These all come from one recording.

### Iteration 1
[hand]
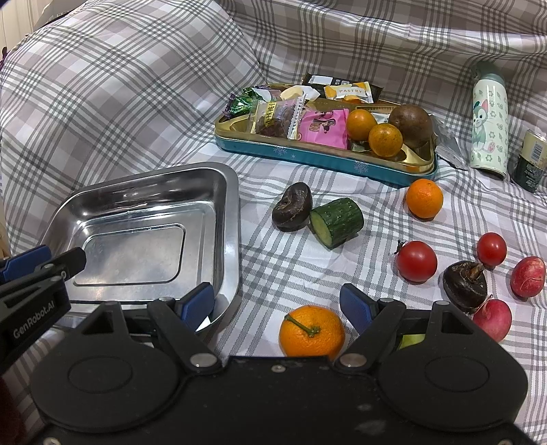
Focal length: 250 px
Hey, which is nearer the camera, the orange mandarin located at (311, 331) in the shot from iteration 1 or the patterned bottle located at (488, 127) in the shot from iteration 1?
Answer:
orange mandarin
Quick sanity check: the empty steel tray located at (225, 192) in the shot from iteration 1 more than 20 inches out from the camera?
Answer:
nope

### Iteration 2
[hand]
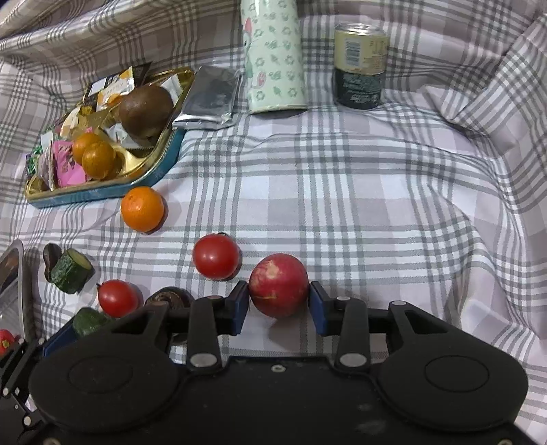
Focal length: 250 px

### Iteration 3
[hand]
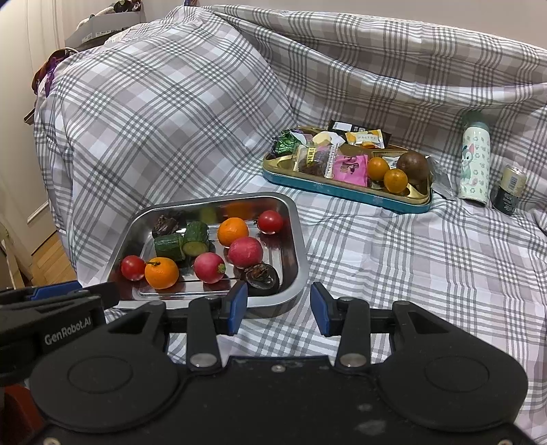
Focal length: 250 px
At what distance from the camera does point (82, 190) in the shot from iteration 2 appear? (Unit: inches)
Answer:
8.7
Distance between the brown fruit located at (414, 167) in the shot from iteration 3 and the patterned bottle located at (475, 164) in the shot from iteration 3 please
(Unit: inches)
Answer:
5.7
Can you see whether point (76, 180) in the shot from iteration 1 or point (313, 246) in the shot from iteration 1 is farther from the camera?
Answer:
point (76, 180) in the shot from iteration 1
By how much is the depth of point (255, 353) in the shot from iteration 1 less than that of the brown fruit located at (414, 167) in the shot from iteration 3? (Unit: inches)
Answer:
8.4
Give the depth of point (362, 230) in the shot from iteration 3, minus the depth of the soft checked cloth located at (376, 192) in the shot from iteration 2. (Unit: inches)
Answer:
5.5
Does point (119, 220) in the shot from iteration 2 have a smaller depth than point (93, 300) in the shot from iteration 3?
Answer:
nope
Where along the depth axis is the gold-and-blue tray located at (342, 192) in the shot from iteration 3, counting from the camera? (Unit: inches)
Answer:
15.4
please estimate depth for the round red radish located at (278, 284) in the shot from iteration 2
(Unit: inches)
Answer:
4.9
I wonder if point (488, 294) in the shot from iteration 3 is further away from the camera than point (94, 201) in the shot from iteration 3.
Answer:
nope
